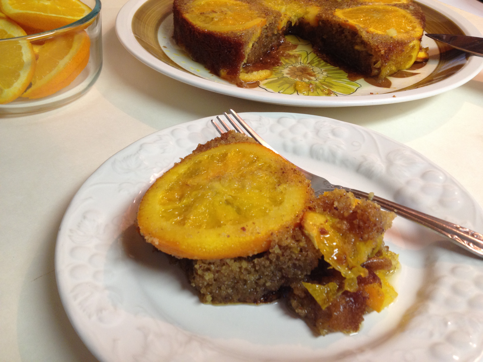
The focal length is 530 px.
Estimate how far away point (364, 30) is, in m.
0.411
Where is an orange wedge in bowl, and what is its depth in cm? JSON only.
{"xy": [59, 63], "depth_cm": 32.5}
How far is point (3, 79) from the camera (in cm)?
31.1
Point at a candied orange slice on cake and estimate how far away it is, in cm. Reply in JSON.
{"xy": [223, 202], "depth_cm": 23.5}
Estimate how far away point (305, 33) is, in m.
0.462
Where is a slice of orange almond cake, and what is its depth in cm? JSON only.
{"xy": [270, 235], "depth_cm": 22.5}
